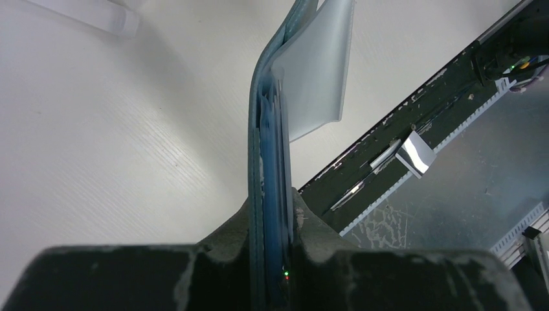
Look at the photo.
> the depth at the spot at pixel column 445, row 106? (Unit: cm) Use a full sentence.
Seen from the camera, the spot at pixel column 445, row 106 lies at a depth of 48.7 cm.
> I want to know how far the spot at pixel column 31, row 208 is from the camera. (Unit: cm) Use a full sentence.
The estimated depth of the spot at pixel column 31, row 208 from the camera is 32.6 cm.
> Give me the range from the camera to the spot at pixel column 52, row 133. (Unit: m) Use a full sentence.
The spot at pixel column 52, row 133 is at a depth of 0.312 m.
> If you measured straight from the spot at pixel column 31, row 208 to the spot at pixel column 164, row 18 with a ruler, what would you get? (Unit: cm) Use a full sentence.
A straight line from the spot at pixel column 31, row 208 to the spot at pixel column 164, row 18 would be 27.1 cm long.
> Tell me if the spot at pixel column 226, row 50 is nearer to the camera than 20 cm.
Nope.
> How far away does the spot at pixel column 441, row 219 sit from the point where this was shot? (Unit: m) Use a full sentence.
Looking through the camera, the spot at pixel column 441, row 219 is about 0.566 m away.
